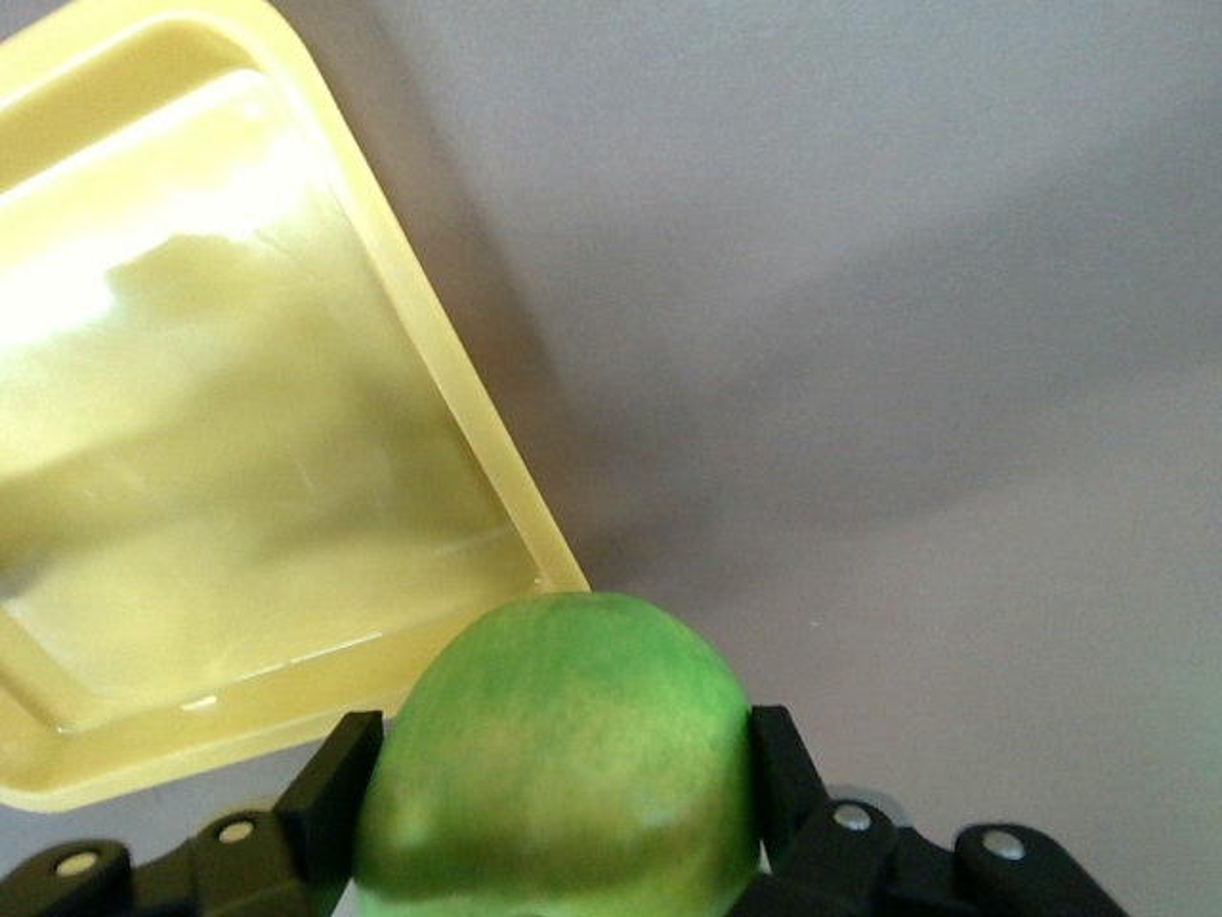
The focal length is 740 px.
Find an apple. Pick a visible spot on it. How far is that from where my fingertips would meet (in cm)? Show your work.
Where the fingertips would meet: pixel (566, 730), depth ≈ 16.4 cm
Apple: pixel (554, 765), depth ≈ 11.6 cm
Ahead = object depth − fingertip depth = 11.6 − 16.4 = -4.8 cm
Right of the fingertips ≈ 0.1 cm
Down from the fingertips ≈ -1.2 cm
Straight-line distance = √(ahead² + right² + down²) = √((-4.8)² + 0.1² + (-1.2)²) = 4.9 cm
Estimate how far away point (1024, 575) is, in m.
0.305
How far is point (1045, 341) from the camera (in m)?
0.259
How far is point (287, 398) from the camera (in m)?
0.279
